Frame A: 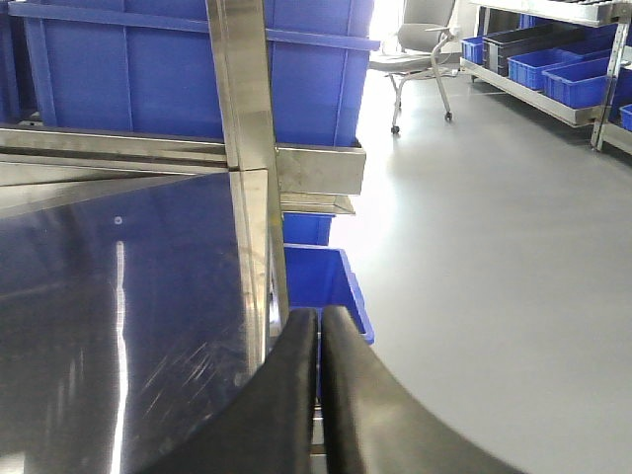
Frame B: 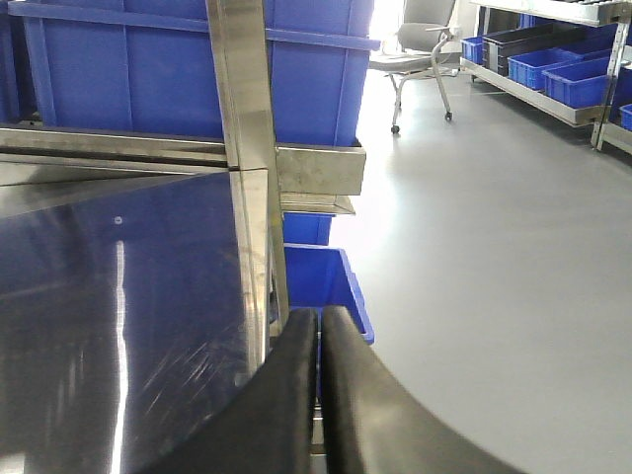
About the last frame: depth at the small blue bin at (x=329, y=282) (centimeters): 130.0
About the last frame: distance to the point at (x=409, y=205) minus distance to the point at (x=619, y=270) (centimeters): 55.1
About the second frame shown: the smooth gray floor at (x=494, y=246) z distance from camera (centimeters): 199.8
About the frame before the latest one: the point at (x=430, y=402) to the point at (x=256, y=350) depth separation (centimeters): 96.3
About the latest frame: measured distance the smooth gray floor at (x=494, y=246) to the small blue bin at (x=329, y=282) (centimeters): 98.3
